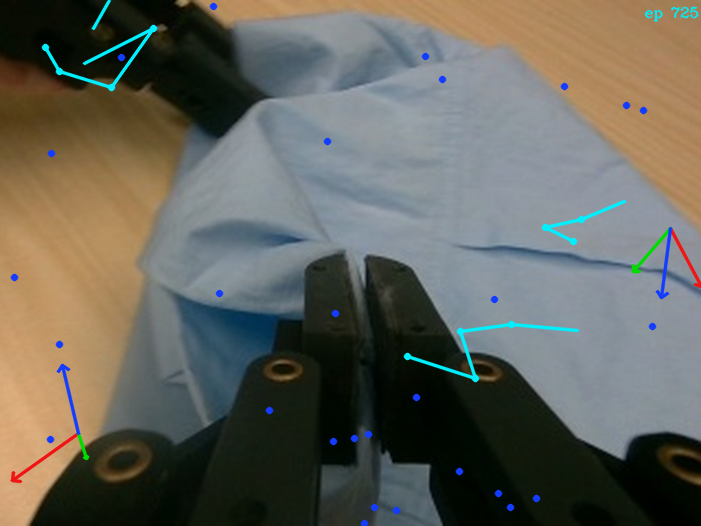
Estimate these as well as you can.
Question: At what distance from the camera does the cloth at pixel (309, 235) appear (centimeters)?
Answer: Roughly 12.5 centimeters

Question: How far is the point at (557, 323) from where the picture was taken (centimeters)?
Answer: Roughly 16.9 centimeters

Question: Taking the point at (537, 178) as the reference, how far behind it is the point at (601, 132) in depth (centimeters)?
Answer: Roughly 3.8 centimeters

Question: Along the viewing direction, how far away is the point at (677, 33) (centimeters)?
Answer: Roughly 29.8 centimeters

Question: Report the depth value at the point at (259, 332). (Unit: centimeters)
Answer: Roughly 12.5 centimeters

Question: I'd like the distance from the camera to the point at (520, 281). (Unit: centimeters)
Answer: Roughly 17.3 centimeters

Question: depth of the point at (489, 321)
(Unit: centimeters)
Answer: Roughly 16.2 centimeters

